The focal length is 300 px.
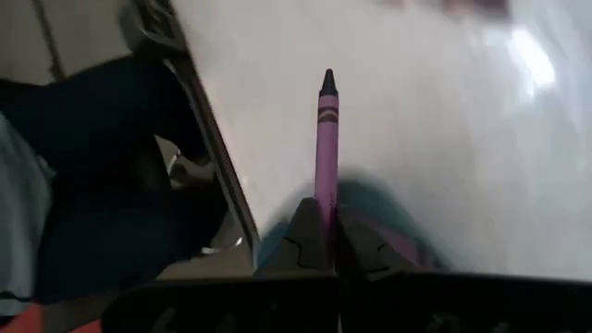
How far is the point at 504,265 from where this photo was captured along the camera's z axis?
185 mm

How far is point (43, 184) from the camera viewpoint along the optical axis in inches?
18.28

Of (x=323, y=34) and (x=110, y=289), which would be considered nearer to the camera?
(x=323, y=34)

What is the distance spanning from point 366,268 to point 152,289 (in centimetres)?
4.3

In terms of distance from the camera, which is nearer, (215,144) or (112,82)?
(215,144)

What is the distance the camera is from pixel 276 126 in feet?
0.854

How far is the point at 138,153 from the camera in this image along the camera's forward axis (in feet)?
1.830

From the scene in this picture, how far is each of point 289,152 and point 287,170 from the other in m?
0.016

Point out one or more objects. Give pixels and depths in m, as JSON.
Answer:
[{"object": "magenta-purple crayon", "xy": [326, 139], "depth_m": 0.105}]

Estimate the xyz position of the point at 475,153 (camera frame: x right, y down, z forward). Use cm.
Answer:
(11.7, -1.0, 19.5)

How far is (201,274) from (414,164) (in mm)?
992

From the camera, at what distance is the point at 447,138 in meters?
0.203

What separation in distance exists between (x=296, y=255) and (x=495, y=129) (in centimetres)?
18.3

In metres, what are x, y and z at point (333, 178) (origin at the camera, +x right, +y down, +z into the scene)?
(0.012, 0.004, 0.103)

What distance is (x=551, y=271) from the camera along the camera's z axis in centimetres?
17.4

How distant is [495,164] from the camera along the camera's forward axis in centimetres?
19.0

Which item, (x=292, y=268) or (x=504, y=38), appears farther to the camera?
(x=504, y=38)

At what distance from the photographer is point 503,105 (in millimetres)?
191
